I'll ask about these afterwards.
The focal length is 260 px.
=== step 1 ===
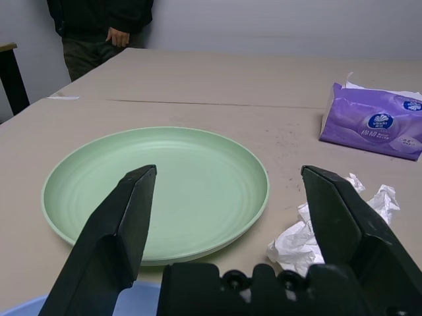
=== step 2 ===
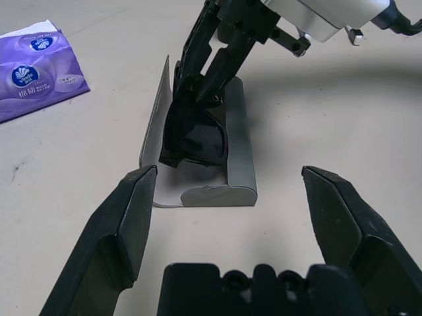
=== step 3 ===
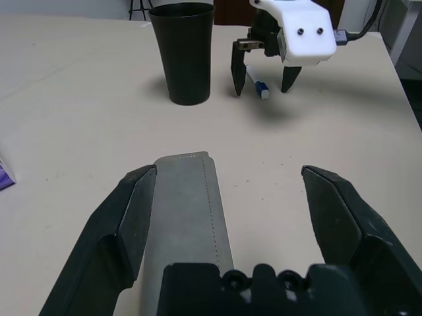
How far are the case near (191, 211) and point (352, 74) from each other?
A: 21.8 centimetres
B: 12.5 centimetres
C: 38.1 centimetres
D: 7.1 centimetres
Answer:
C
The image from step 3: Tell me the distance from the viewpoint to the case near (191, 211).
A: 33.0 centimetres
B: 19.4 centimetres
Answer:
B
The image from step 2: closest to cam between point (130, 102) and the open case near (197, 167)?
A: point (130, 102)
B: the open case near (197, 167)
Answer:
B
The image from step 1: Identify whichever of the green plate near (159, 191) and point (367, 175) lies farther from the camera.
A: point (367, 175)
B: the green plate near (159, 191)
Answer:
A
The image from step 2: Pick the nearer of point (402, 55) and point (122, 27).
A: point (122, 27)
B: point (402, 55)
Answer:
B
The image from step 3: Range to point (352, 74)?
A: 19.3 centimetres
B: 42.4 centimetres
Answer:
B
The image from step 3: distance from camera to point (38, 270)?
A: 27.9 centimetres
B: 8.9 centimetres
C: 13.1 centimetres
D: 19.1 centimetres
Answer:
D
